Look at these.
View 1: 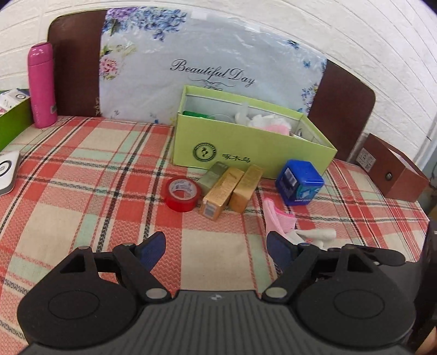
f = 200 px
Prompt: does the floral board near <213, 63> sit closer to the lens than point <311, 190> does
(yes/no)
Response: no

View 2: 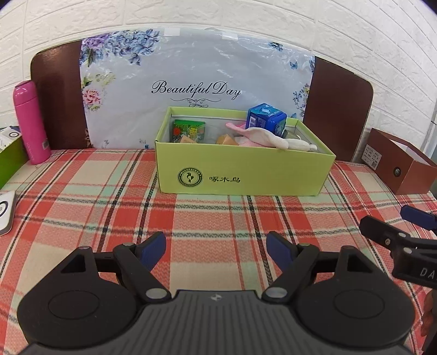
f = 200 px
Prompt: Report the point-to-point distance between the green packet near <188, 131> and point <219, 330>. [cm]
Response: 36.8 cm

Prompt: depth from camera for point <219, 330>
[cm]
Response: 4.4 cm

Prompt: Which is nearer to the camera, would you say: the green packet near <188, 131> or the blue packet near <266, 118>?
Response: the blue packet

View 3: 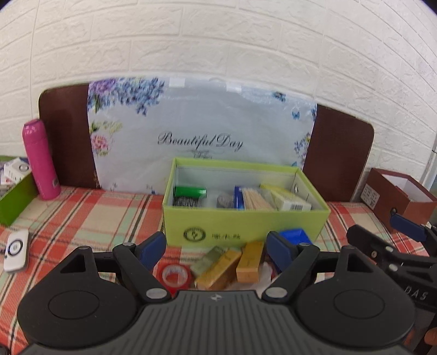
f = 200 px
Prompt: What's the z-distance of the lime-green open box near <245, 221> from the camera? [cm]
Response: 29.7 cm

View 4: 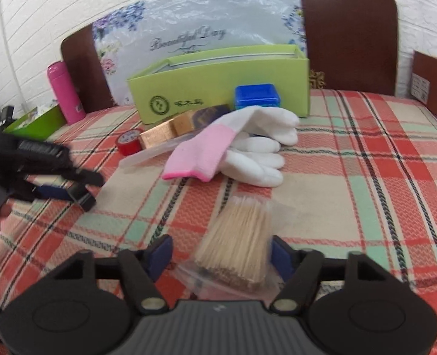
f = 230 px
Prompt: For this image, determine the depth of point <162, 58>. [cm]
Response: 44.0 cm

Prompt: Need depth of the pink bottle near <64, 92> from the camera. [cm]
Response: 48.7 cm

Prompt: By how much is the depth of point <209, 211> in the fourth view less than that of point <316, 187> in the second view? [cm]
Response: 12.5 cm

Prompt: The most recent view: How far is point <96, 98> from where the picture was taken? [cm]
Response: 54.8 cm

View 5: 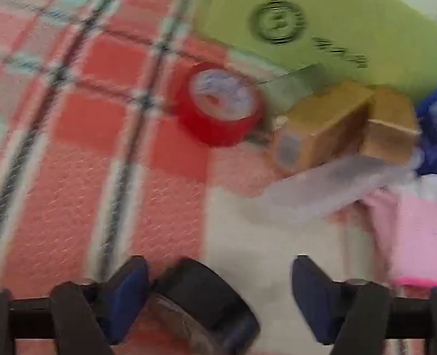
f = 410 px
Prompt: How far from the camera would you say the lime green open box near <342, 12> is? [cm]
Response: 23.5 cm

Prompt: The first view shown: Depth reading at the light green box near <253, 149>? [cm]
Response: 29.8 cm

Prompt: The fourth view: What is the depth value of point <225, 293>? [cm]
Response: 12.2 cm

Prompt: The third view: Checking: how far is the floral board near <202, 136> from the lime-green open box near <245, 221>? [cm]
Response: 19.0 cm

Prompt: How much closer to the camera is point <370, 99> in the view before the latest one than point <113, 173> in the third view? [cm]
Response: 9.8 cm

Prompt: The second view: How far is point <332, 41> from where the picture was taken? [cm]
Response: 31.4 cm

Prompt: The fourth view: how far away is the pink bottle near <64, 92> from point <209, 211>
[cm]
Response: 57.3 cm

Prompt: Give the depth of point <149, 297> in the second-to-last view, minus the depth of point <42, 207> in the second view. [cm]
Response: -17.6 cm

